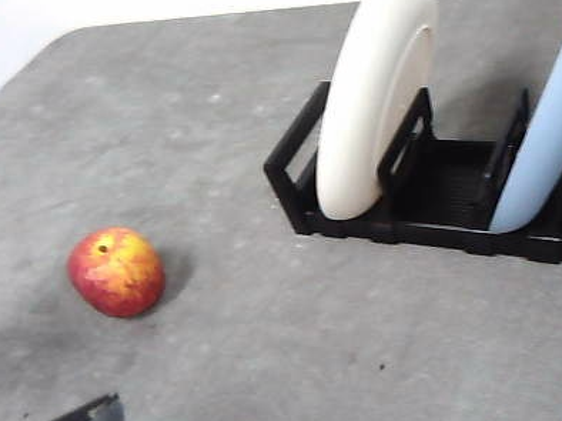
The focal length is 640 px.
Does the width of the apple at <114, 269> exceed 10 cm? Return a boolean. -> False
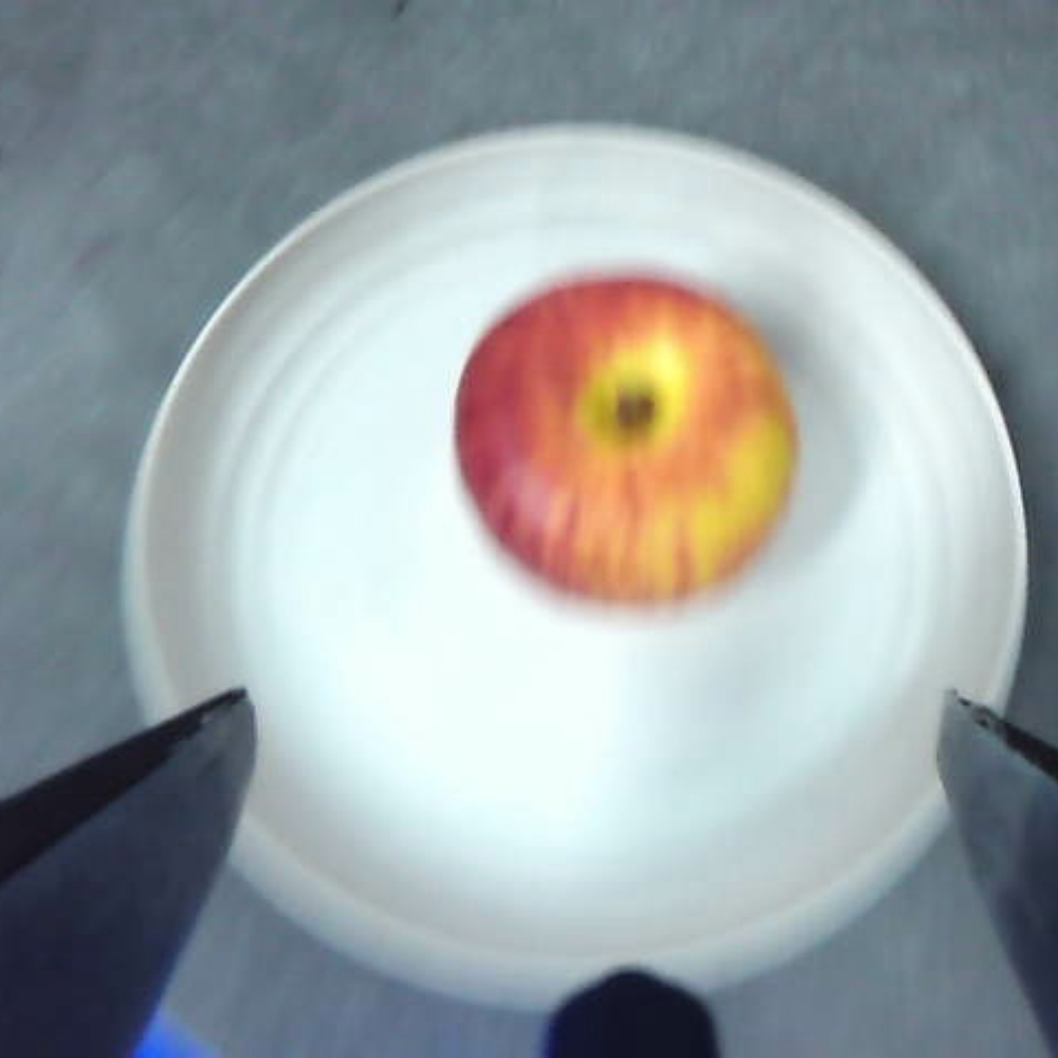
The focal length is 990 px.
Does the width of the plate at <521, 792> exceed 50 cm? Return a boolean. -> False
